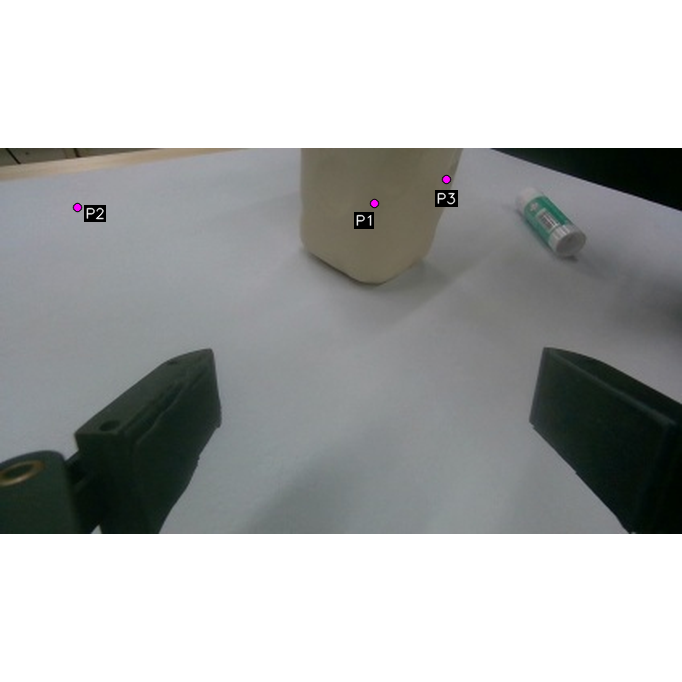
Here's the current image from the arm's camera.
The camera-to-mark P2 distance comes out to 10.9 inches.
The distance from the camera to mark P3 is 8.6 inches.
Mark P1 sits 7.7 inches from the camera.
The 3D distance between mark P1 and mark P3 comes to 2.3 inches.
